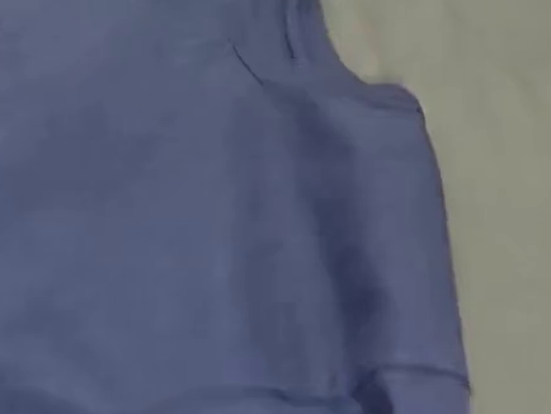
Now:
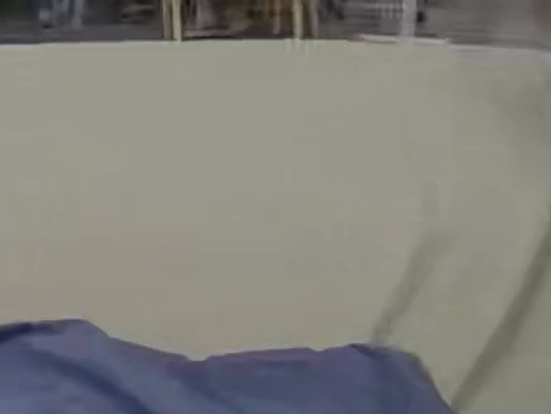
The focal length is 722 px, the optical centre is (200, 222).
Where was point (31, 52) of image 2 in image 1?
out of view
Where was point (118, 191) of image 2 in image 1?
out of view
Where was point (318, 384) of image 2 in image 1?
out of view
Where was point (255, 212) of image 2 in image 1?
out of view
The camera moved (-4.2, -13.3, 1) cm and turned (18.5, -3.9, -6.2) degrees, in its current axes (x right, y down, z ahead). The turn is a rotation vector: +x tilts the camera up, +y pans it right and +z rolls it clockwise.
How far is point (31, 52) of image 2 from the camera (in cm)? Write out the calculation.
Match in image 1: out of view, so can't triangulate
Estimated depth ≈ 132.7 cm
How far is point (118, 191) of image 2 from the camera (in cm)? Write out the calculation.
Match in image 1: out of view, so can't triangulate
Estimated depth ≈ 77.7 cm
